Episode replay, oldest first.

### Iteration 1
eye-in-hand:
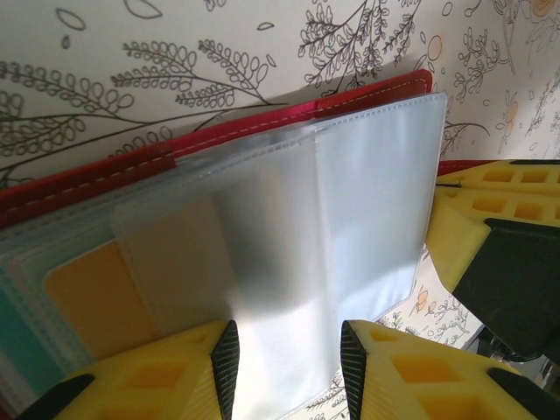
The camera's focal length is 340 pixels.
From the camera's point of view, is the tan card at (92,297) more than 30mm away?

yes

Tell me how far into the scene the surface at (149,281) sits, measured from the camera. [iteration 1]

76mm

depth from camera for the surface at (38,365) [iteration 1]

68mm


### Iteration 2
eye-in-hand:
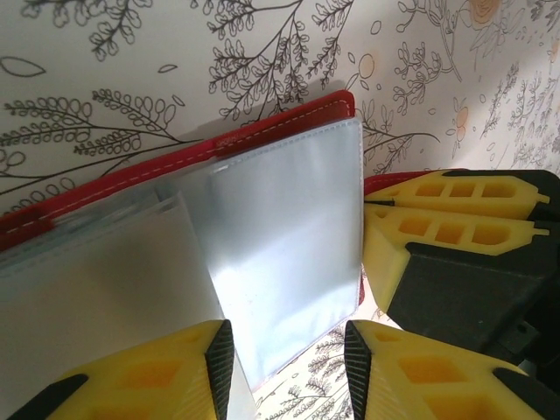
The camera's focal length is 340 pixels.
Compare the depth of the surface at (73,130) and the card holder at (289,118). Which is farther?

the card holder at (289,118)


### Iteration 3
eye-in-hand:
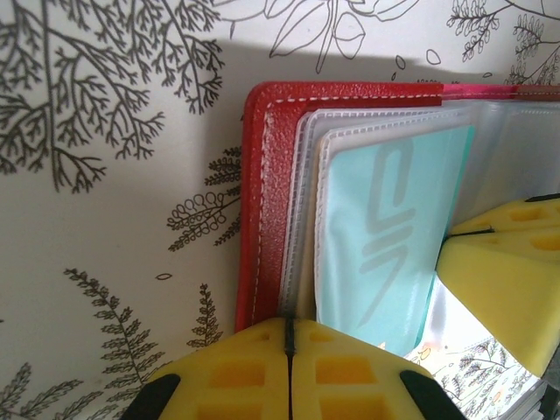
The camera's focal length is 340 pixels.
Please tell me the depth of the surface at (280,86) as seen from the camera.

67mm


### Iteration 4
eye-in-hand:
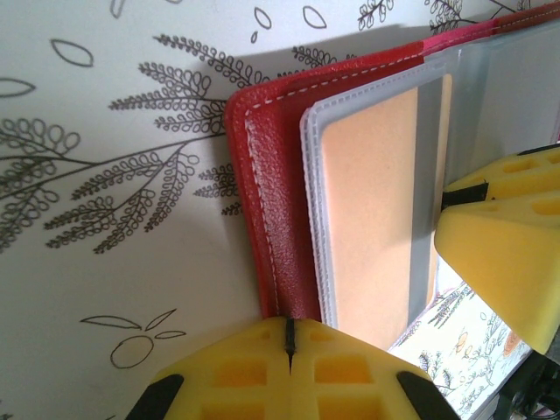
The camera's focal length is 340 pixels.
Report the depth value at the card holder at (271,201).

73mm

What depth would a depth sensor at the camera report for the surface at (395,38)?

89mm

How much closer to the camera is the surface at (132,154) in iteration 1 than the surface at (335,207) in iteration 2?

47mm

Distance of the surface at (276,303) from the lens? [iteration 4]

86mm

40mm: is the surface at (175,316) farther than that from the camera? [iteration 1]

yes

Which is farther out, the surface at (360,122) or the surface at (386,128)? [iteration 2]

the surface at (386,128)

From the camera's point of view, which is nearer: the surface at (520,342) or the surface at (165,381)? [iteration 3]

the surface at (165,381)

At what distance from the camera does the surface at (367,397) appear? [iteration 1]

67mm

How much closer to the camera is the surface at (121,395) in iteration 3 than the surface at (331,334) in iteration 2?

92mm

